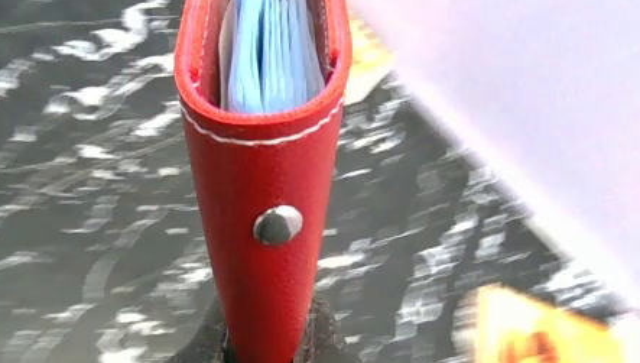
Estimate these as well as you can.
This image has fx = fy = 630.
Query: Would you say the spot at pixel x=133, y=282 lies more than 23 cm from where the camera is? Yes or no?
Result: Yes.
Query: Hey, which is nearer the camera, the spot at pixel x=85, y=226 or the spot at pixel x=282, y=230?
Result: spot at pixel x=282, y=230
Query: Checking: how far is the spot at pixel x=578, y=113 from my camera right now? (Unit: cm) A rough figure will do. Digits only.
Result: 58
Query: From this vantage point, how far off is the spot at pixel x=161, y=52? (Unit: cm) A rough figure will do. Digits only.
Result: 52
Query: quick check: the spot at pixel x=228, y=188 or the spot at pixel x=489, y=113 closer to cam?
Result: spot at pixel x=228, y=188
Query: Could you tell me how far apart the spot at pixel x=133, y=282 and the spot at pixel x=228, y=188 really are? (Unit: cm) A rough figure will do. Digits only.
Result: 37
